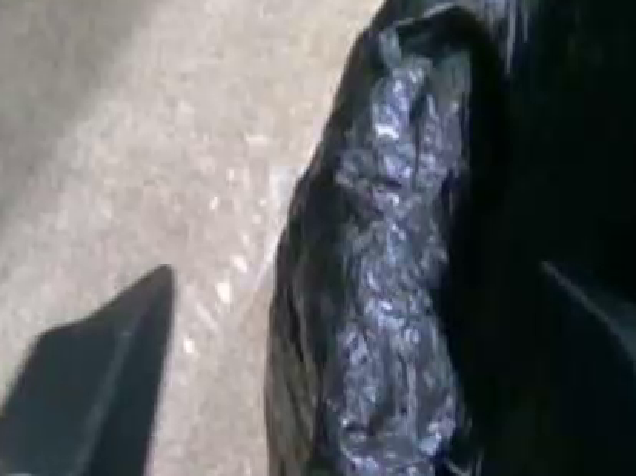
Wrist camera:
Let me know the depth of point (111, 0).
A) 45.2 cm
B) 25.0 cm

A

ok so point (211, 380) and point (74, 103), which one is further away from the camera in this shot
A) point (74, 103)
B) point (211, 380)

A

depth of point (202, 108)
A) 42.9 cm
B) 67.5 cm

A

